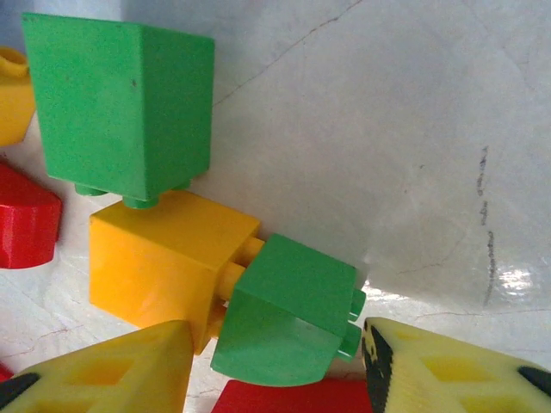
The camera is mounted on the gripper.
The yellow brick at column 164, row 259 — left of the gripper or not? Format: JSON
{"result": true}
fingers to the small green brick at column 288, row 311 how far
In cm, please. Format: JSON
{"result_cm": 1.7}
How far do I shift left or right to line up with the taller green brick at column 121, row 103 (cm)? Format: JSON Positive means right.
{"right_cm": -3.4}
